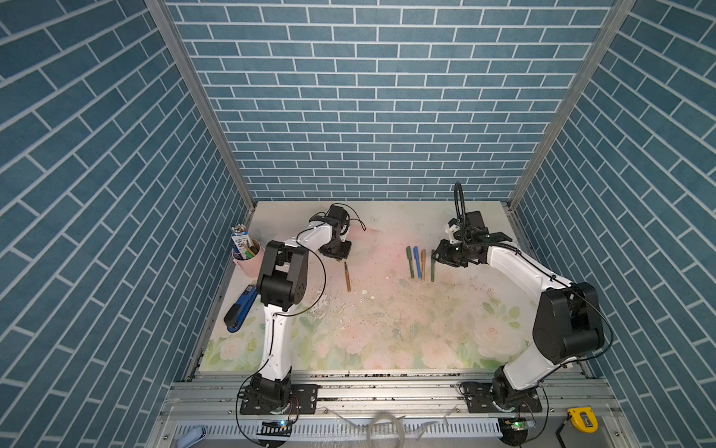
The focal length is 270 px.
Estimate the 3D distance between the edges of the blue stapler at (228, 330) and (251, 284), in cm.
15.4
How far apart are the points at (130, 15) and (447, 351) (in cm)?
120.2
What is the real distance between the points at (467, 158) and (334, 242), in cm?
63.2
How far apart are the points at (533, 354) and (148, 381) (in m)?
0.911
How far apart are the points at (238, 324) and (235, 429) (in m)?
0.282
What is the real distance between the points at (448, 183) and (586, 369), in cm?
79.2
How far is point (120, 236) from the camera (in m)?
0.610
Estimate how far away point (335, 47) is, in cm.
79.1
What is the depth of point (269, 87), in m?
0.881
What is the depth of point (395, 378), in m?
0.818
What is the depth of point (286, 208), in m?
1.230
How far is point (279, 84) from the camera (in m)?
0.875
